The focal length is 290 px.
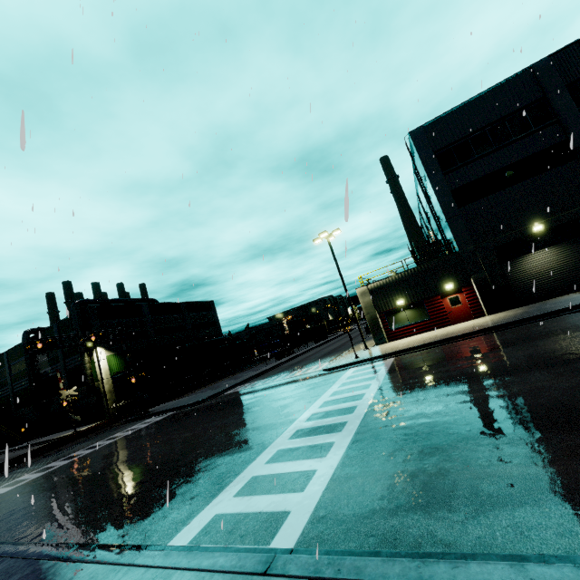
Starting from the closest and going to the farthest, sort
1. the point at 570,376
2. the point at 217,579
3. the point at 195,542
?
the point at 217,579 → the point at 195,542 → the point at 570,376

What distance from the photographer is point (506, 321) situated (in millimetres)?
16000

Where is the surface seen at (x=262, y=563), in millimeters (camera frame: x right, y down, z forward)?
(-373, 3691, 3918)

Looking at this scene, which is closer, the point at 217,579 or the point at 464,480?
the point at 217,579

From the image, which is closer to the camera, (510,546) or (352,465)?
(510,546)

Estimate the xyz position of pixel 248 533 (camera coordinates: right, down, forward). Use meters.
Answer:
(-0.73, 4.32, 5.14)

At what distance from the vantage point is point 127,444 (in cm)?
1717

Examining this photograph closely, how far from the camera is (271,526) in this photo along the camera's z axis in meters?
5.14

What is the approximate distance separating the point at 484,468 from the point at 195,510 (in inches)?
237

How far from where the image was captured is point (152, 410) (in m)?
30.2

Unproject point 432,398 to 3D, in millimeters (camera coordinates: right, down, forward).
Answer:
(4322, 3279, 8781)

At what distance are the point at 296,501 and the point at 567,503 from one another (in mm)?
4166

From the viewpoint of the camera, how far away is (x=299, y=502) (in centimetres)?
559

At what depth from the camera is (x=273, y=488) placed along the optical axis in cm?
647

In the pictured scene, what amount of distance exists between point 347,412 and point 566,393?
19.1 ft

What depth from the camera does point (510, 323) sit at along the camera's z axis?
1534 centimetres

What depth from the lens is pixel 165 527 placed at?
6.25 metres

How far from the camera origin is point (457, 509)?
415 cm

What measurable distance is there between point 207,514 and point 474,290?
21.4 m

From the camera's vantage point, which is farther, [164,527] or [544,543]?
[164,527]

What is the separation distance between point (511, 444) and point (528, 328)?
1129 centimetres

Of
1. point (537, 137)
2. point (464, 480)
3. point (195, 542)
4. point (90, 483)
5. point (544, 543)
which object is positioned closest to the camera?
point (544, 543)

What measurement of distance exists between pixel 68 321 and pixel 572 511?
50865mm
